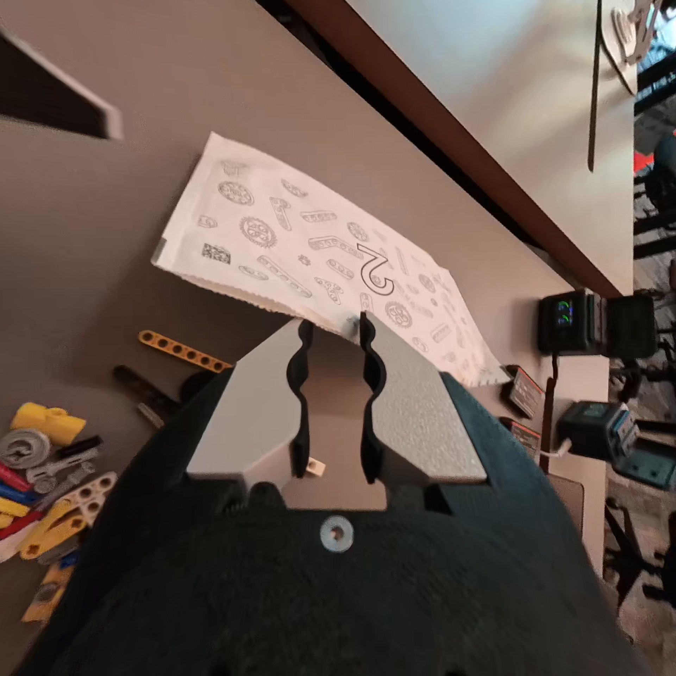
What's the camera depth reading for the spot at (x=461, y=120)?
28.1cm
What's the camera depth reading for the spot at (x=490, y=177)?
32.2cm
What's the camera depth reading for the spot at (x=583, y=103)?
44.7cm
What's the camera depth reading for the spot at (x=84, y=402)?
14.6cm
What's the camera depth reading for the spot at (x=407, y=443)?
7.0cm
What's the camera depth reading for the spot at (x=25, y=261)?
14.1cm
